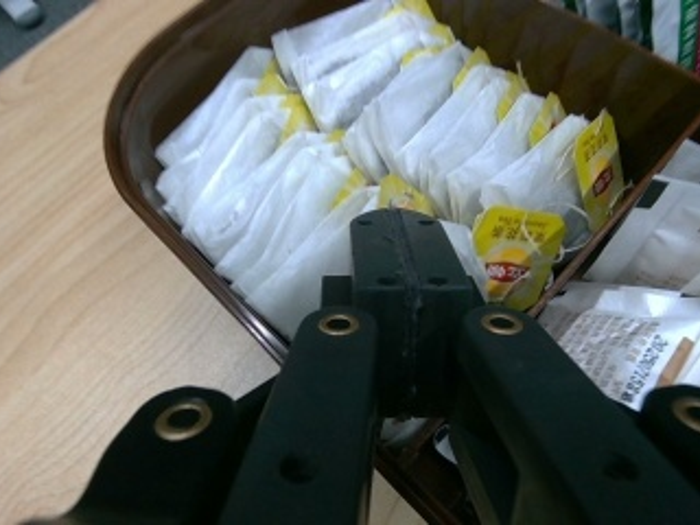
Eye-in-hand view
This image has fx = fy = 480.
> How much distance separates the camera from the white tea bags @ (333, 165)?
approximately 14.9 centimetres
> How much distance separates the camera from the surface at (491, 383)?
approximately 6.7 centimetres
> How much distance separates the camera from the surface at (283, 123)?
approximately 15.8 centimetres
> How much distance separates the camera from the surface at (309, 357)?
approximately 7.0 centimetres
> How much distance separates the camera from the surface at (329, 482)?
approximately 5.0 centimetres
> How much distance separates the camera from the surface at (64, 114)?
approximately 21.9 centimetres
